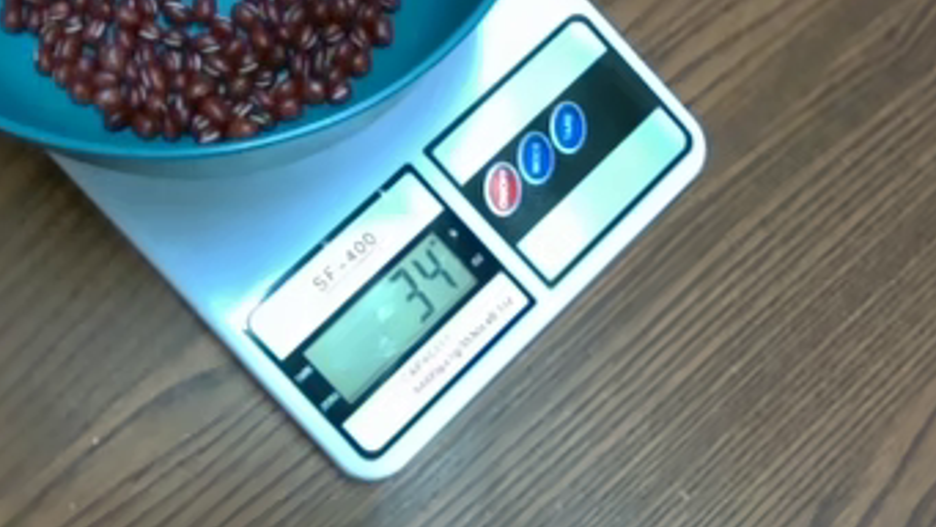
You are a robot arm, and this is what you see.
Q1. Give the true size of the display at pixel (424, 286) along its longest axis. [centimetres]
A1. I'd guess 5.2cm.

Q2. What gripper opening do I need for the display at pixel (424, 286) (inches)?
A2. Probably around 0.8in.

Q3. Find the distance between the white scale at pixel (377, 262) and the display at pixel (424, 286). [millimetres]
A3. I get 15mm.

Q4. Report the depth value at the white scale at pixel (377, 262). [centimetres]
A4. I'd estimate 25.7cm.

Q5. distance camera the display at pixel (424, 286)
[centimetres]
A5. It's roughly 25.9cm from the lens.

